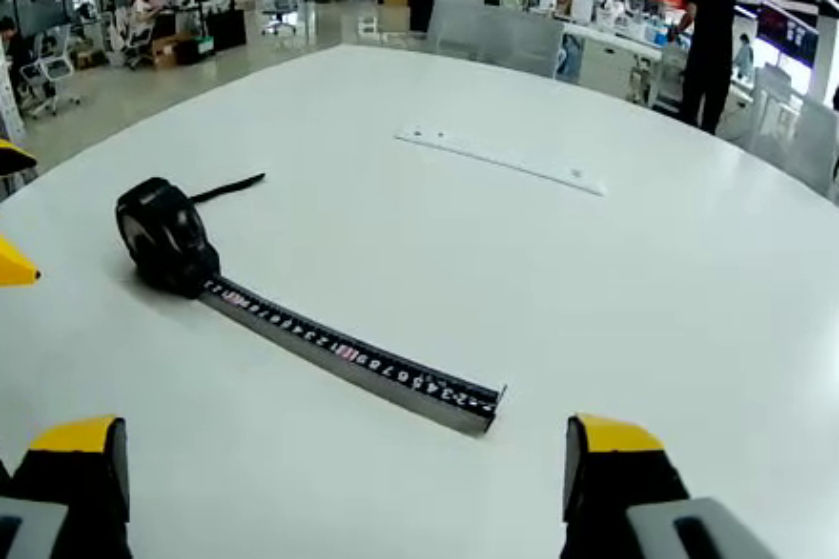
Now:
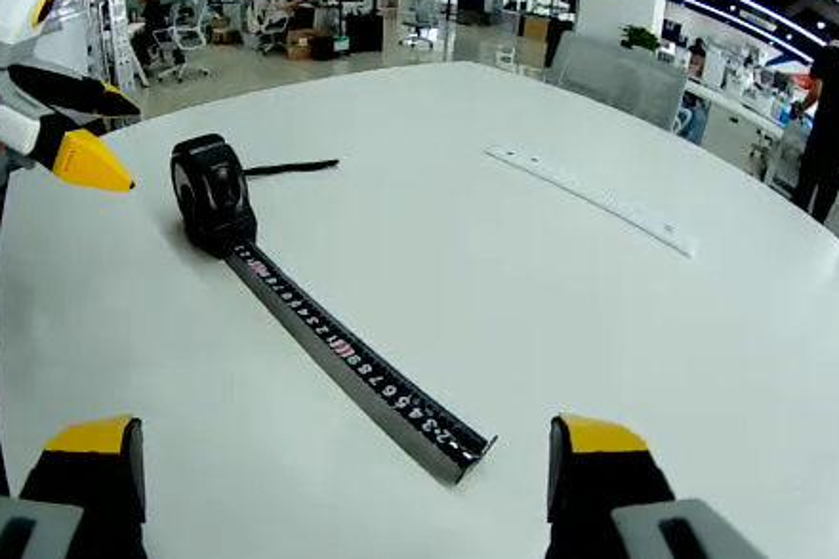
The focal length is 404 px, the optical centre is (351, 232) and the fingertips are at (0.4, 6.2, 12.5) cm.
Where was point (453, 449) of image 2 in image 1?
[474, 406]
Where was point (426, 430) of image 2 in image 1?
[446, 398]
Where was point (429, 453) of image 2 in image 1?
[453, 415]
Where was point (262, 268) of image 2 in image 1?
[239, 298]
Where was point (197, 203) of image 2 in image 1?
[158, 250]
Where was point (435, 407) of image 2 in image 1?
[446, 378]
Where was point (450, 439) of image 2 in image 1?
[469, 399]
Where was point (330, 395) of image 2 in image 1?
[345, 394]
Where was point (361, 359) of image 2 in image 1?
[368, 357]
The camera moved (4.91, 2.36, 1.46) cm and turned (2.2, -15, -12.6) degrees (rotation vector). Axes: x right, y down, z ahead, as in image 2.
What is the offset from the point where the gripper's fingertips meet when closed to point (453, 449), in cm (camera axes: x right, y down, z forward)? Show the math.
Same point in image 1: (474, 406)
Lens distortion: large, but it has little effect on this depth
Corrected for the turn = (474, 406) rotated by (-2.2, 15, 12.6) degrees = (555, 484)
Shift in x = 555 - 453 = 102 px
Pixels from centre = 555 - 351 = 204 px
Depth = (focal length · move right - pixels from centre · move ahead) / shift = (404 · 4.91 - 204 · 1.46) / 102 = (1983.64 - 297.84) / 102 = 1685.8 / 102 = 16.5 cm
Right of the camera ≈ 4.8 cm
Down from the camera ≈ 10.1 cm
Offset = (right, down, depth) - fingertips = (4.8, 10.1, 16.5) - (0.4, 6.2, 12.5) = (4.4, 3.9, 4.0) cm
If I closed now, would that point be between the fingertips? no
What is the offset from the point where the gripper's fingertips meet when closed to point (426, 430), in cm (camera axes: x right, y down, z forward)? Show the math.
Same point in image 1: (446, 398)
Lens distortion: large, but it has little effect on this depth
Corrected for the turn = (446, 398) rotated by (-2.2, 15, 12.6) degrees = (523, 464)
Shift in x = 523 - 426 = 97 px
Pixels from centre = 523 - 351 = 172 px
Depth = (focal length · move right - pixels from centre · move ahead) / shift = (404 · 4.91 - 172 · 1.46) / 97 = (1983.64 - 251.12) / 97 = 1732.52 / 97 = 17.9 cm
Right of the camera ≈ 3.7 cm
Down from the camera ≈ 9.7 cm
Offset = (right, down, depth) - fingertips = (3.7, 9.7, 17.9) - (0.4, 6.2, 12.5) = (3.3, 3.5, 5.4) cm
If I closed now, would that point be between the fingertips? no
